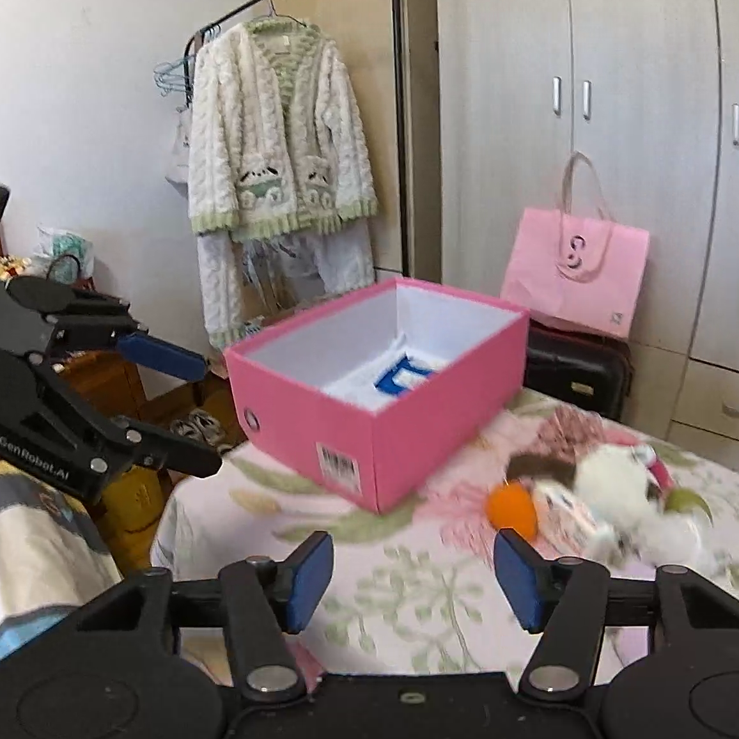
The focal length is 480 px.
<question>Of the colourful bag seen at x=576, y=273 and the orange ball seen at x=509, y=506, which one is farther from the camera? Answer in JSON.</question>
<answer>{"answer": "colourful bag"}</answer>
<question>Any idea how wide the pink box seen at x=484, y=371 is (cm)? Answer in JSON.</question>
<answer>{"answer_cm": 32.5}</answer>
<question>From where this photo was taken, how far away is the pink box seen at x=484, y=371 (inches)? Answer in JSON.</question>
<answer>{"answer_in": 18.9}</answer>
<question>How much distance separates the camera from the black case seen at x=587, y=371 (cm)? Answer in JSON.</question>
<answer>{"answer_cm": 97.5}</answer>
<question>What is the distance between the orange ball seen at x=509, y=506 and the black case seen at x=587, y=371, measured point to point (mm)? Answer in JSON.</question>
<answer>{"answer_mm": 690}</answer>
